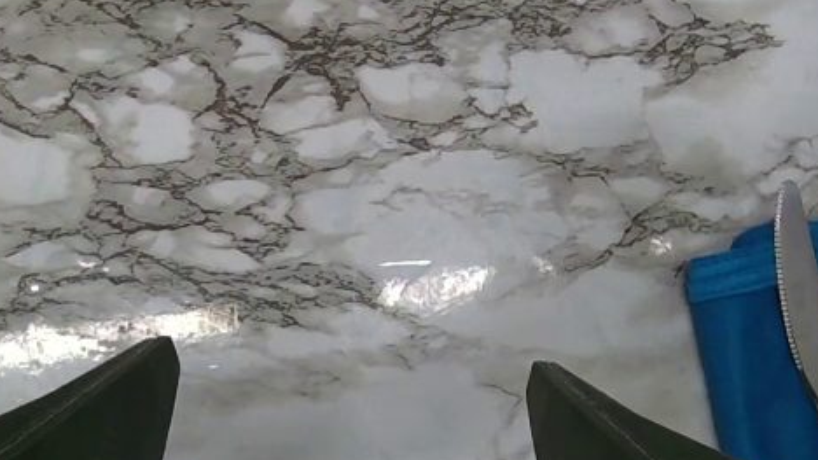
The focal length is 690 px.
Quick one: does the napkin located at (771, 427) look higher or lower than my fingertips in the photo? lower
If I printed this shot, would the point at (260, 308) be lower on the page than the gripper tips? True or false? false
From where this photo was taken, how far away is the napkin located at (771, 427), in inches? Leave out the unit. 9.8
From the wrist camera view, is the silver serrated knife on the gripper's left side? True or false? false
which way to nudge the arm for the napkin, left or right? right
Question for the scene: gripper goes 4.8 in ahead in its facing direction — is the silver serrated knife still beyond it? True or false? false
